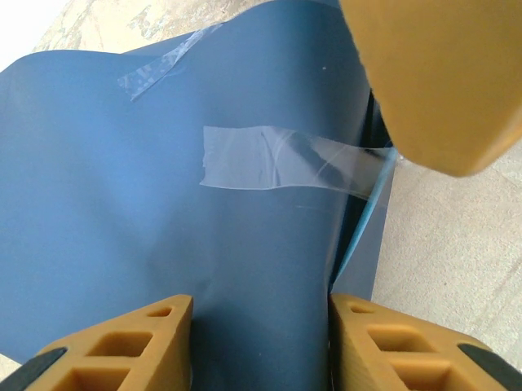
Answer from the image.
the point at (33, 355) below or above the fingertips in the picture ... below
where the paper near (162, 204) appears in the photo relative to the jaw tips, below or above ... above
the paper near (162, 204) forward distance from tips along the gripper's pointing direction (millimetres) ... 25
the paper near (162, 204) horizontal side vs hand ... left
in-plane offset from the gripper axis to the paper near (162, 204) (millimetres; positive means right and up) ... (-33, 22)
